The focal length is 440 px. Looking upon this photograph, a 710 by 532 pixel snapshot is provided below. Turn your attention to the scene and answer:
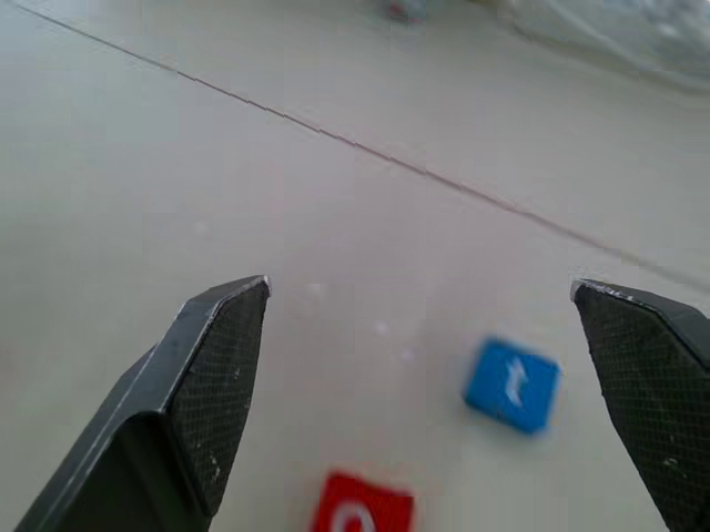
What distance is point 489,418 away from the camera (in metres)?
0.170

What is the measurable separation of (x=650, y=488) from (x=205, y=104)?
0.301 meters

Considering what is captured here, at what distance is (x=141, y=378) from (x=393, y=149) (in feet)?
0.797

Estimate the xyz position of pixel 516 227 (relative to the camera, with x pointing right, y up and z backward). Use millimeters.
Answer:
(93, 21, -243)

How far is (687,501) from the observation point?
6.6 centimetres

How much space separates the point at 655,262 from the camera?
23.5 centimetres

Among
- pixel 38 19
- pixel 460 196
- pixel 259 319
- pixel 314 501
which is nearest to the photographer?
pixel 259 319

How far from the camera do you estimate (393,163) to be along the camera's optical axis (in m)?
0.270

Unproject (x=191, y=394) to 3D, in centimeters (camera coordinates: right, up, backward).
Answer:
(-2.3, -1.9, -6.3)

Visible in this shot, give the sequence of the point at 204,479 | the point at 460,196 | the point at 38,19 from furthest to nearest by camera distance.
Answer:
the point at 38,19 → the point at 460,196 → the point at 204,479

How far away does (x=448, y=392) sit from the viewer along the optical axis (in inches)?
6.93

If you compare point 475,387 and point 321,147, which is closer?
point 475,387

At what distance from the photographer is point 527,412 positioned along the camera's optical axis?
6.27 inches

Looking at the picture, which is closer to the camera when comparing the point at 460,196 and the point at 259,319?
the point at 259,319

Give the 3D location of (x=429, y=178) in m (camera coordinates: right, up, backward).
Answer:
(0.048, 0.052, -0.264)

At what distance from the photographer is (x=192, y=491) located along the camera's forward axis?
0.065 metres

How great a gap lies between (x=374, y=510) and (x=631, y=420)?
8.7 cm

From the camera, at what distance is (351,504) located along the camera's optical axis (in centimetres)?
13.5

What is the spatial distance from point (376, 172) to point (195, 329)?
0.209 m

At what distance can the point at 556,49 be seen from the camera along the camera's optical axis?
37.0 centimetres

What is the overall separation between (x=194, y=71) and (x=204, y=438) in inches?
12.43

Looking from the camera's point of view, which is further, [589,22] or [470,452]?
[589,22]

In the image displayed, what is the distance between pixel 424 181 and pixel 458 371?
0.408 feet
